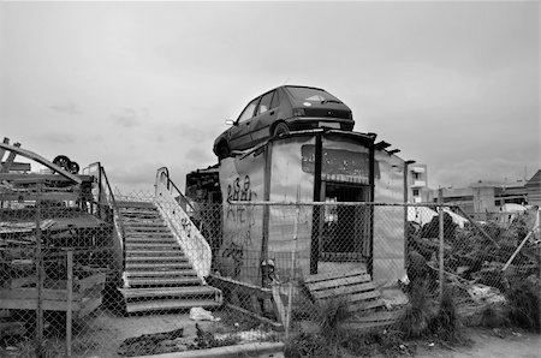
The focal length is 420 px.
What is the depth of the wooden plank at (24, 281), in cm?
573.4
